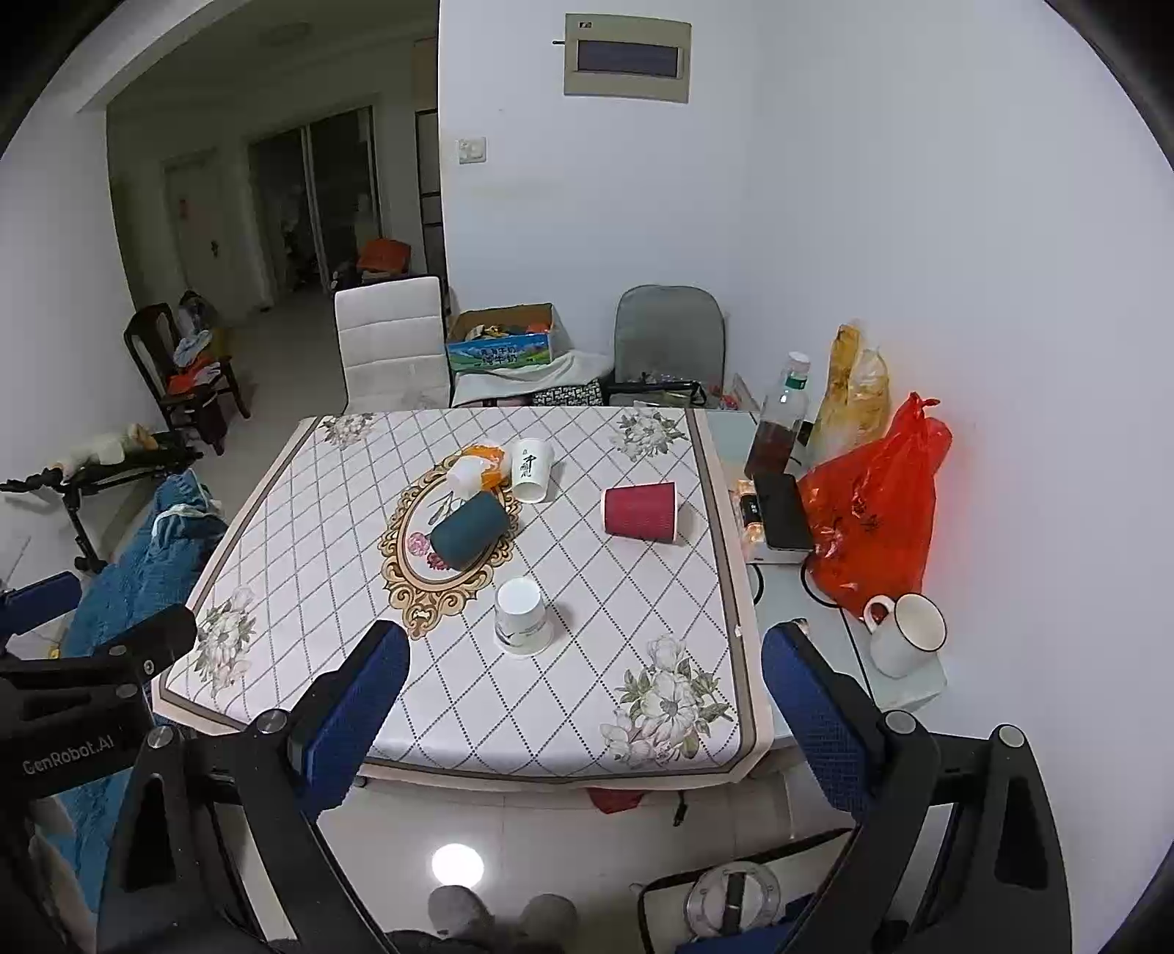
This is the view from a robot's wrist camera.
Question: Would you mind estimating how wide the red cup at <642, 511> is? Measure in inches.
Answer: Approx. 2.9 inches

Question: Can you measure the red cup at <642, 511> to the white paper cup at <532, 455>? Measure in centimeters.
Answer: Approx. 20.4 centimeters

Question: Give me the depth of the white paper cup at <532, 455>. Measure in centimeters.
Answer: Approx. 70.7 centimeters

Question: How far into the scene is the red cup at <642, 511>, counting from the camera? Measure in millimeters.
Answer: Approx. 617 millimeters

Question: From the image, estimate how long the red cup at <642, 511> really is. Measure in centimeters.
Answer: Approx. 10.7 centimeters

